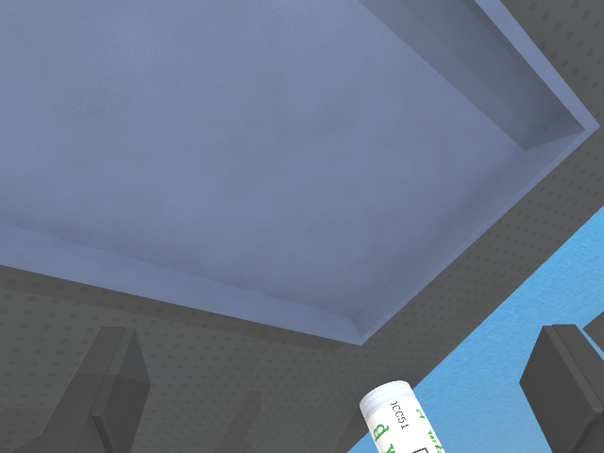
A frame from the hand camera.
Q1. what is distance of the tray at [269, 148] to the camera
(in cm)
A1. 17.7 cm.

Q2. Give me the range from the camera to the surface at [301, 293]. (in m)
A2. 0.243 m.

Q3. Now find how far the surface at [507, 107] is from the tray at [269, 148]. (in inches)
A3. 4.2 in.

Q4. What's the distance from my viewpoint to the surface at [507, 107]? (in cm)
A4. 20.1 cm.

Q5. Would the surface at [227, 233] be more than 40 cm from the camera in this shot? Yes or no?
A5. No.

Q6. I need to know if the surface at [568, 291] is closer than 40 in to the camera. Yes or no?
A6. No.

